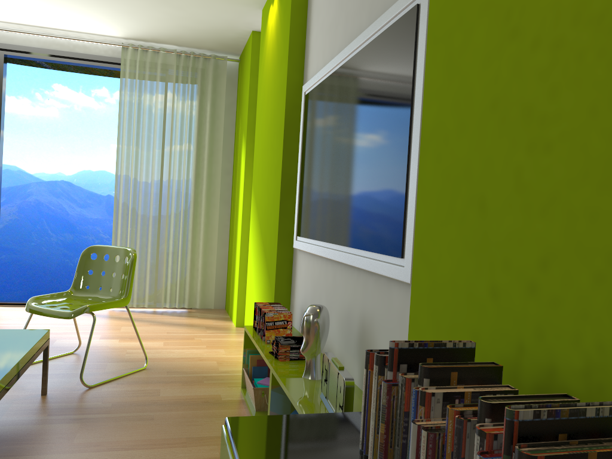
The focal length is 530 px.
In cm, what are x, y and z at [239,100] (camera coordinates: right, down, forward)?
(-66, -128, 528)

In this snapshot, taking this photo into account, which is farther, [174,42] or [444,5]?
[174,42]

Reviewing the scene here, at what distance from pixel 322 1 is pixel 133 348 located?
267 centimetres

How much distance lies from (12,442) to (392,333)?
1.69 meters

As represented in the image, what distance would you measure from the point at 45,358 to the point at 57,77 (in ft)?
31.1

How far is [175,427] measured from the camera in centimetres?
249

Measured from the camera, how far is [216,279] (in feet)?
18.3

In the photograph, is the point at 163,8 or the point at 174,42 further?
the point at 174,42

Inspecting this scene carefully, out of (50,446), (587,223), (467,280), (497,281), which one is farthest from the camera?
(50,446)

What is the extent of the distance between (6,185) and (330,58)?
9861 mm

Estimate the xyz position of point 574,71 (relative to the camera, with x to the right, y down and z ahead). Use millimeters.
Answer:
(451, -266, 891)

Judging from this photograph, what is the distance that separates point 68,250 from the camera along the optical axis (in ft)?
35.8

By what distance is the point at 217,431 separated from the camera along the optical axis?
2478 mm

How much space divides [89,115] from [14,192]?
2.13 meters

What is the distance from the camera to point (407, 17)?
1710mm

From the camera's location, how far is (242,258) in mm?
4729

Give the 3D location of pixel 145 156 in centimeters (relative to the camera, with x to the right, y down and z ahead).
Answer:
(-158, -72, 520)

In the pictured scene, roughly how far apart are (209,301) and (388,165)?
395cm

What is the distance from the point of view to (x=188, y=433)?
2439 mm

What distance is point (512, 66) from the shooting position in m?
1.05

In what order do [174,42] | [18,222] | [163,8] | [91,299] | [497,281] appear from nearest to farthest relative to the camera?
[497,281]
[91,299]
[163,8]
[174,42]
[18,222]

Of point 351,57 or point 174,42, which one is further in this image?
point 174,42

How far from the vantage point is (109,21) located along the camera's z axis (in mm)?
4652
